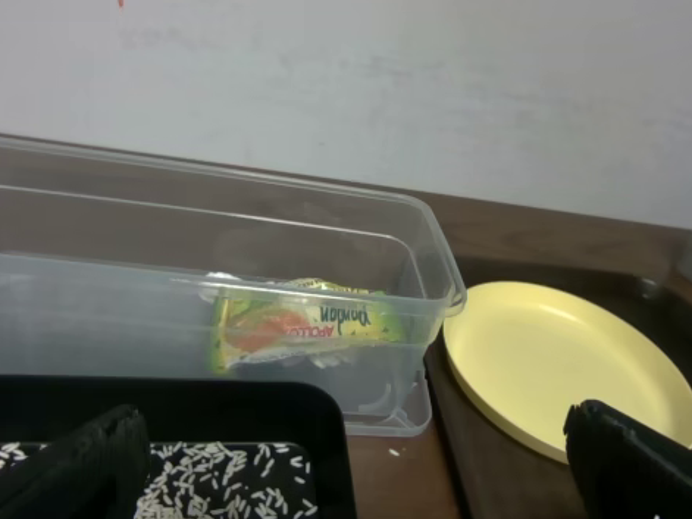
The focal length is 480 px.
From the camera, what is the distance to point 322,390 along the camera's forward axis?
0.254 meters

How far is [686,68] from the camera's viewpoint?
0.553 m

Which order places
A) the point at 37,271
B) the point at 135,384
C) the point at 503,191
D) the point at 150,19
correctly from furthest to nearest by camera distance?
the point at 503,191 → the point at 150,19 → the point at 135,384 → the point at 37,271

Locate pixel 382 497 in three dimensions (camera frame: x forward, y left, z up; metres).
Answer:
(0.255, -0.020, -0.128)

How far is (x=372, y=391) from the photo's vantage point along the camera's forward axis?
0.929 ft

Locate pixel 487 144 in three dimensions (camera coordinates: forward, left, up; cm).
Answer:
(59.0, -17.5, 14.2)

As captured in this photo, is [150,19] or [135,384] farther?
[150,19]

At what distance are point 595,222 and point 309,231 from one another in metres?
0.457

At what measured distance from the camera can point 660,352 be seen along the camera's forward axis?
367mm

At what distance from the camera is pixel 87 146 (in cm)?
56.4

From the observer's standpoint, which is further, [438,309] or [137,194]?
[137,194]

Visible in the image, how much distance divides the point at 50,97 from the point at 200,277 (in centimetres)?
44.7

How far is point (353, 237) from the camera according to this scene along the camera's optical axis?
0.356 meters

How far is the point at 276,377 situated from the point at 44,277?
0.407 feet

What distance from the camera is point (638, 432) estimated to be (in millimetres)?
74

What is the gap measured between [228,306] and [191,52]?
15.39 inches

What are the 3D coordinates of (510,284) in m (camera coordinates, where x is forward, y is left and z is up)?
(0.420, -0.146, -0.022)

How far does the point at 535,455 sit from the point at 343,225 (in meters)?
0.197

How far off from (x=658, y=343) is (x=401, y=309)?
12.09 inches

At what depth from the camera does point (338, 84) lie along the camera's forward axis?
542mm

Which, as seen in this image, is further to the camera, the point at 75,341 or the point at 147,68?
the point at 147,68

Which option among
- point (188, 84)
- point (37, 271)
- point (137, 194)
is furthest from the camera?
point (188, 84)

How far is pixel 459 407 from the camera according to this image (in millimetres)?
313
